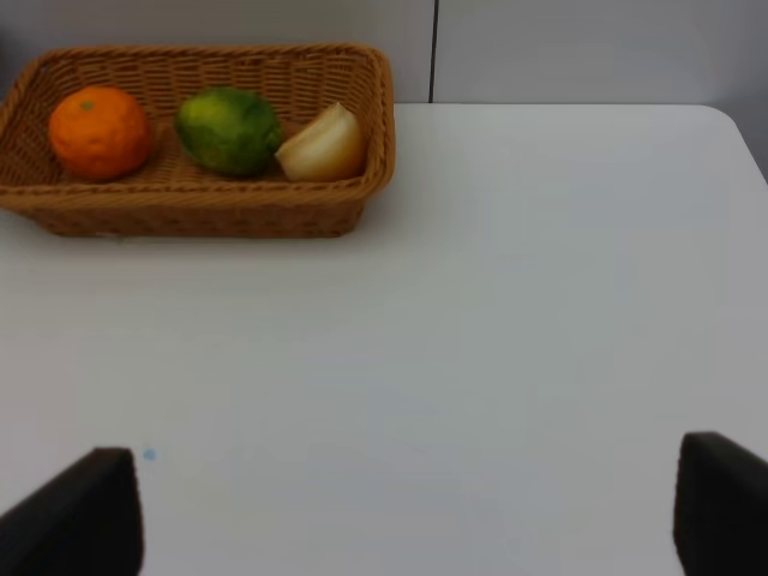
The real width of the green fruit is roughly 3 in.
